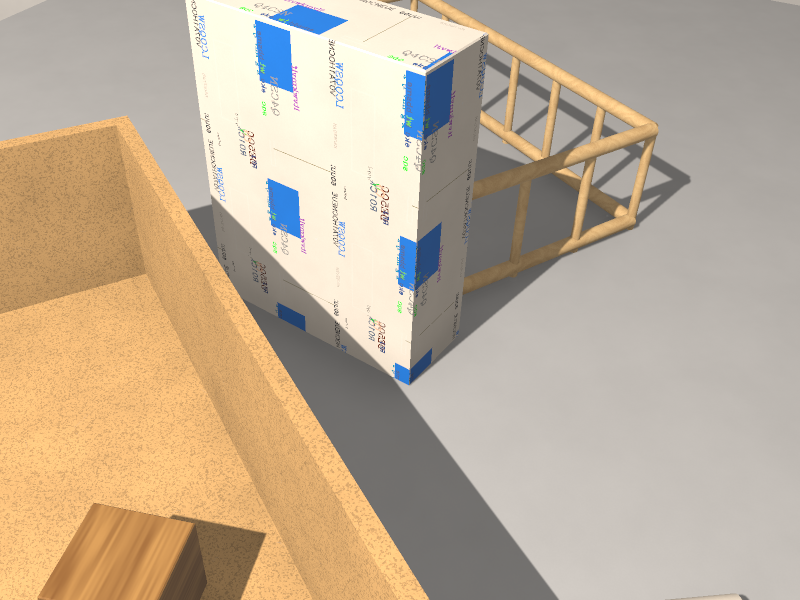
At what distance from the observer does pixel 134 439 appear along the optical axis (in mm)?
489

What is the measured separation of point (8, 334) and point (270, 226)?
0.187m

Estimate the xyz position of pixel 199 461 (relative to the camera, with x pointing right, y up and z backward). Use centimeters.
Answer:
(-11.2, -9.0, -47.9)

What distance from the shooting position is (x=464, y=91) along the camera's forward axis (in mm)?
439

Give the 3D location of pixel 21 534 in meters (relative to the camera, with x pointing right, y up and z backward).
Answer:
(-0.194, -0.120, -0.439)

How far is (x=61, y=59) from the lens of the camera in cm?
87.5

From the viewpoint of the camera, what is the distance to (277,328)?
0.570 m

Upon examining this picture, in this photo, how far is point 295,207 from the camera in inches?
19.95

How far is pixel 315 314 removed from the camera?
21.70 inches

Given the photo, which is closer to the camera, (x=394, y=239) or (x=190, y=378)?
(x=394, y=239)

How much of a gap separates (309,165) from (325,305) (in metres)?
0.099

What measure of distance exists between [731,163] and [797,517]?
38.3 centimetres

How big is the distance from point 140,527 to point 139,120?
1.615 feet

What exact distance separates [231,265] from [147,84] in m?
0.347

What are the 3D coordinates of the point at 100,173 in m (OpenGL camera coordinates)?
(-0.190, 0.080, -0.545)

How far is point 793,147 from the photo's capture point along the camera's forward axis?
2.564ft

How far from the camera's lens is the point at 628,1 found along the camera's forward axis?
1.049m

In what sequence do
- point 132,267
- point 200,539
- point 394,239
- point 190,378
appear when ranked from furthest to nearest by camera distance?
1. point 132,267
2. point 190,378
3. point 394,239
4. point 200,539

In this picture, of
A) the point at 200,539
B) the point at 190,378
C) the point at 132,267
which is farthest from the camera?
the point at 132,267

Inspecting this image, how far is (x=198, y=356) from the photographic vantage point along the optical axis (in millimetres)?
508

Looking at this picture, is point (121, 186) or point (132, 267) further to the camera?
point (132, 267)

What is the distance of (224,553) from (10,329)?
0.763 ft
